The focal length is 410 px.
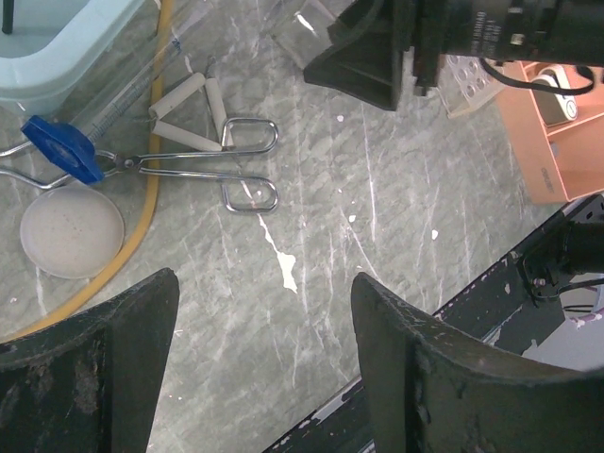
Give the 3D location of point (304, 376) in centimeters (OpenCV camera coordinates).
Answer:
(0.2, 13.2, 35.8)

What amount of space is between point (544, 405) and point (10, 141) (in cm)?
31.6

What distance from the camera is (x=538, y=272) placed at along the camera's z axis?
19.85 inches

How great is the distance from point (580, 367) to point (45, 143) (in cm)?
65.5

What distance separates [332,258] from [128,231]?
7.03 inches

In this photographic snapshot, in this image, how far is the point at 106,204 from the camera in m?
0.28

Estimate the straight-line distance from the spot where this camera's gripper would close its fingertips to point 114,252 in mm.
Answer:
178

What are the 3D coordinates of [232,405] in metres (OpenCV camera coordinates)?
(-0.057, 0.145, 0.325)

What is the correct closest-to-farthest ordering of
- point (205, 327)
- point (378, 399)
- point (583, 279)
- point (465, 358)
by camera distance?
point (465, 358)
point (378, 399)
point (205, 327)
point (583, 279)

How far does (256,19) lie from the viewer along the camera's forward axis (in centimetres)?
35.0

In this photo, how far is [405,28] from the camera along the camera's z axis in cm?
24.2

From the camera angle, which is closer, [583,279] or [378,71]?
[378,71]

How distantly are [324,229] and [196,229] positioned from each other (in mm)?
117

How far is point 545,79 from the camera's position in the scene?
18.17 inches

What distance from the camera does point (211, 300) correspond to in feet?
1.05

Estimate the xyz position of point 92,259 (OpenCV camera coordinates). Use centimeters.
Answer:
(-14.3, 2.2, 26.8)

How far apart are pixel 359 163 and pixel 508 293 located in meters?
0.25

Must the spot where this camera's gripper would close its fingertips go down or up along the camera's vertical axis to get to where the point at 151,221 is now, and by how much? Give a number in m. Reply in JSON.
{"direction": "up", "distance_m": 0.022}

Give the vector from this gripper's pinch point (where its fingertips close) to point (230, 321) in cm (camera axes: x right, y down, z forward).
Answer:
(-4.4, 5.9, 17.9)

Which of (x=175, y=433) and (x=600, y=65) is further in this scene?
(x=175, y=433)

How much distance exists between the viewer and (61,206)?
258 millimetres

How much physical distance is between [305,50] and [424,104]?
15.5 centimetres

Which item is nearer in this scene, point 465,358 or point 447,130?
point 465,358

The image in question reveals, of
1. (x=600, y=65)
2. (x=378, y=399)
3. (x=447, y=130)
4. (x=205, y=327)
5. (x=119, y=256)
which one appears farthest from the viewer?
(x=447, y=130)

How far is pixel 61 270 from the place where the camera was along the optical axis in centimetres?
26.2

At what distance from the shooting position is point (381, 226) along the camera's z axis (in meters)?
0.41

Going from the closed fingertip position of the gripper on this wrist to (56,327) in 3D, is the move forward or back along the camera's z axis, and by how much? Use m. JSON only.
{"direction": "back", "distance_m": 0.061}
